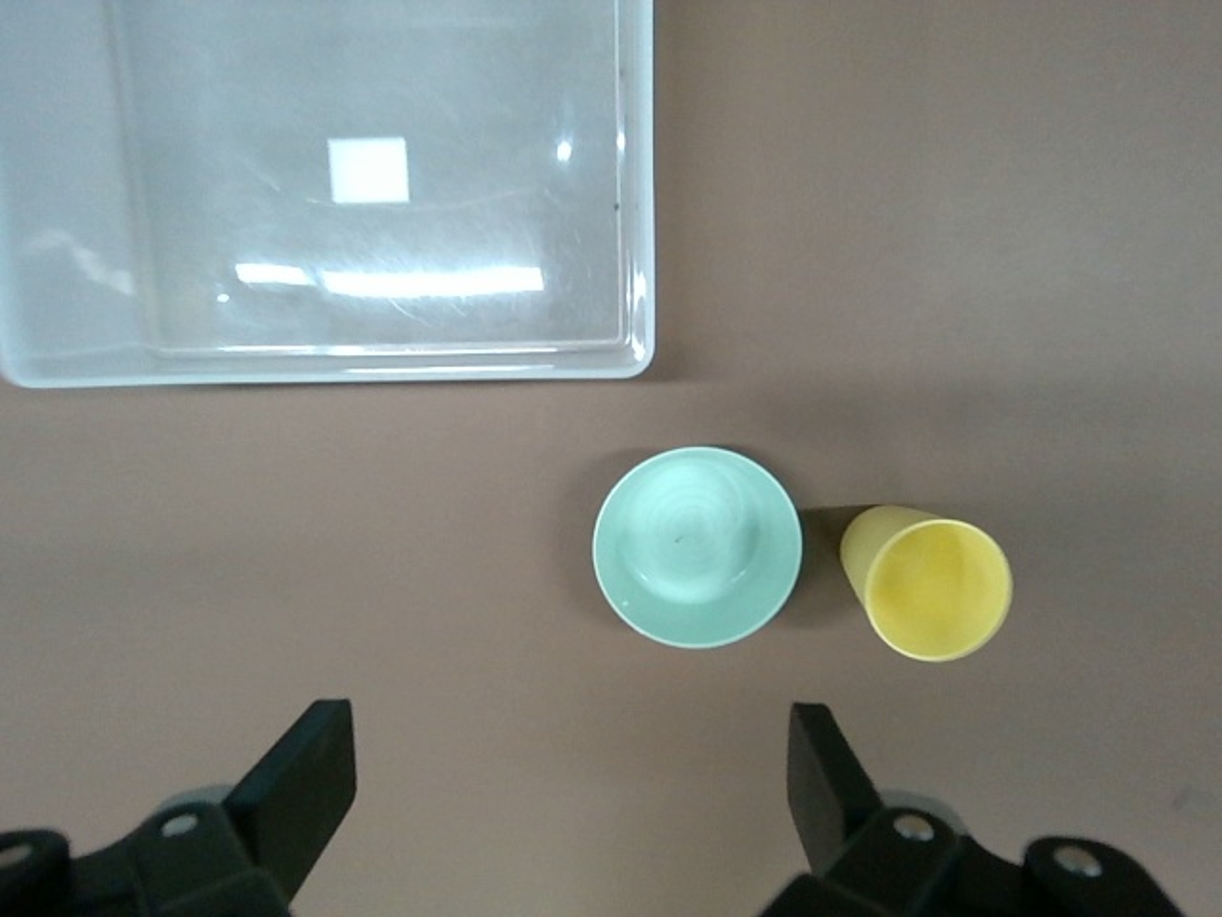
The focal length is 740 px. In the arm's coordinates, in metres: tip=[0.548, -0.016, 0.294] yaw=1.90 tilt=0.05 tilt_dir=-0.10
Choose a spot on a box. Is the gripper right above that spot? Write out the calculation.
Box: pixel (478, 113)
Where the gripper would land: (608, 511)
Gap right in the picture ≈ -0.071 m
Gap up in the picture ≈ 0.231 m
Picture right, in the arm's axes = (cos(yaw), sin(yaw)) = (cos(1.90), sin(1.90)) = (-0.323, 0.946)
Picture up, in the arm's axes = (-sin(yaw), cos(yaw)) = (-0.946, -0.323)
Move = gap right * picture right + gap up * picture up = -0.071 * (-0.323, 0.946) + 0.231 * (-0.946, -0.323) = (-0.196, -0.142) m
Target = tip + move = (0.548, -0.016) + (-0.196, -0.142) = (0.352, -0.158) m
Distance to move = sqrt((-0.196)^2 + (-0.142)^2) = 0.242 m
Lined up (within 0.02 m)? 0.242 >= 0.02, so no
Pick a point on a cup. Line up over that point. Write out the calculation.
Cup: pixel (927, 581)
Where the gripper would land: (608, 511)
Gap right in the picture ≈ 0.191 m
Gap up in the picture ≈ -0.046 m
Picture right, in the arm's axes = (cos(yaw), sin(yaw)) = (cos(1.90), sin(1.90)) = (-0.323, 0.946)
Picture up, in the arm's axes = (-sin(yaw), cos(yaw)) = (-0.946, -0.323)
Move = gap right * picture right + gap up * picture up = 0.191 * (-0.323, 0.946) + (-0.046) * (-0.946, -0.323) = (-0.018, 0.196) m
Target = tip + move = (0.548, -0.016) + (-0.018, 0.196) = (0.530, 0.180) m
Distance to move = sqrt((-0.018)^2 + 0.196^2) = 0.197 m
Lined up before moving (within 0.02 m)? 0.197 >= 0.02, so no
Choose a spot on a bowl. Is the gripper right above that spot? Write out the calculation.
Bowl: pixel (699, 547)
Where the gripper would land: (608, 511)
Gap right in the picture ≈ 0.056 m
Gap up in the picture ≈ -0.028 m
Picture right, in the arm's axes = (cos(yaw), sin(yaw)) = (cos(1.90), sin(1.90)) = (-0.323, 0.946)
Picture up, in the arm's axes = (-sin(yaw), cos(yaw)) = (-0.946, -0.323)
Move = gap right * picture right + gap up * picture up = 0.056 * (-0.323, 0.946) + (-0.028) * (-0.946, -0.323) = (0.008, 0.062) m
Target = tip + move = (0.548, -0.016) + (0.008, 0.062) = (0.556, 0.046) m
Distance to move = sqrt(0.008^2 + 0.062^2) = 0.063 m
Lined up (within 0.02 m)? 0.063 >= 0.02, so no
